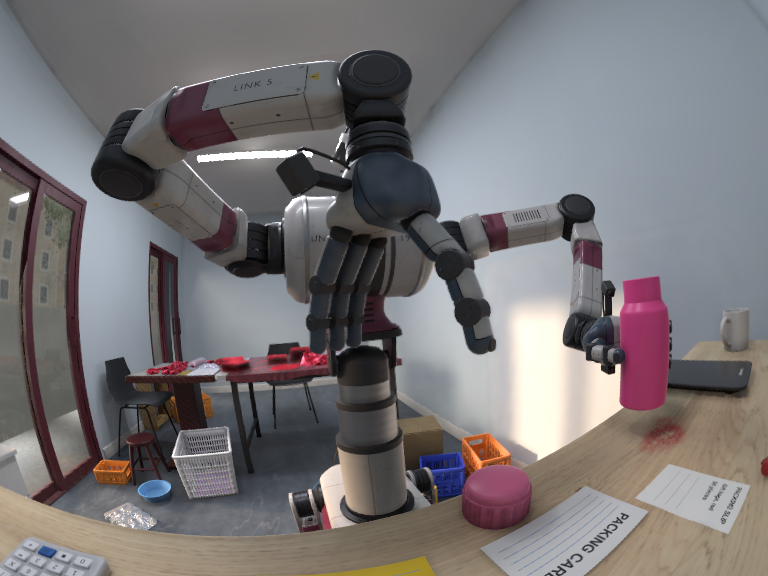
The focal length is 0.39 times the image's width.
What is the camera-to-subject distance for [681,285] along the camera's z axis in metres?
0.654

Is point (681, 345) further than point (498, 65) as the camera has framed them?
No

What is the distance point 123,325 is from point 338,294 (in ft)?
10.226

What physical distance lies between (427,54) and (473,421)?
2556 millimetres

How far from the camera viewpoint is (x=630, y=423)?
28.4 cm

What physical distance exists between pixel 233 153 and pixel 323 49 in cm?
147.7

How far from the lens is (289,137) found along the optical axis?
242.3 cm

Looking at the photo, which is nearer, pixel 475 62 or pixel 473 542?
pixel 473 542

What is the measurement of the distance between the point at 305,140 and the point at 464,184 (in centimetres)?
157.3

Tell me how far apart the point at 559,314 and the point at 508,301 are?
380 millimetres

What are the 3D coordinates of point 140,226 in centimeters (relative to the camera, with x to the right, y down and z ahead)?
(-272.0, -68.7, 253.1)

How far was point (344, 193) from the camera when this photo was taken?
222mm

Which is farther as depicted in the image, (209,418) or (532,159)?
(209,418)

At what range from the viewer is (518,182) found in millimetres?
1424

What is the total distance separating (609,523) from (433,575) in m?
0.145

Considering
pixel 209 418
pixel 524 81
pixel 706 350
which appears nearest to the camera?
pixel 706 350

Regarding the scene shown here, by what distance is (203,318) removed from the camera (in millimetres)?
3949

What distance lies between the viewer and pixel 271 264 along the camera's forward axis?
0.577m

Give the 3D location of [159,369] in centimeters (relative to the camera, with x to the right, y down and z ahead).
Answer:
(-159.5, 57.9, 166.3)

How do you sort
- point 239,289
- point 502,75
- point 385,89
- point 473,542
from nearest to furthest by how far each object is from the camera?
point 473,542 → point 385,89 → point 502,75 → point 239,289

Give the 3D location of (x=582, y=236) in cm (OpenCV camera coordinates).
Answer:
(45.1, -11.7, 57.2)

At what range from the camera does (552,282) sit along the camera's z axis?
4.169 ft

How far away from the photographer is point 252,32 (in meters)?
1.175
